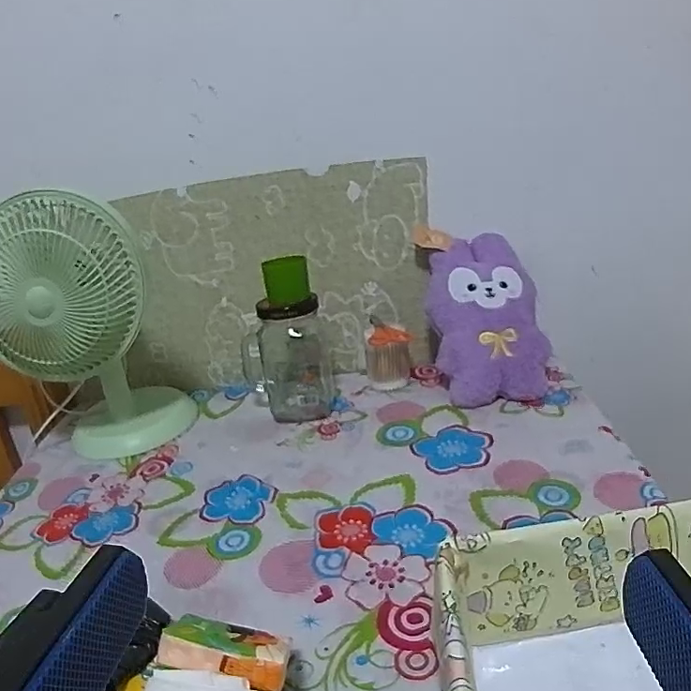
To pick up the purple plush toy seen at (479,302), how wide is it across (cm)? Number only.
11.8
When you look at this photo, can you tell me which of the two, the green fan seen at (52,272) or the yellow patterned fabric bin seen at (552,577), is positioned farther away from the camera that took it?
green fan
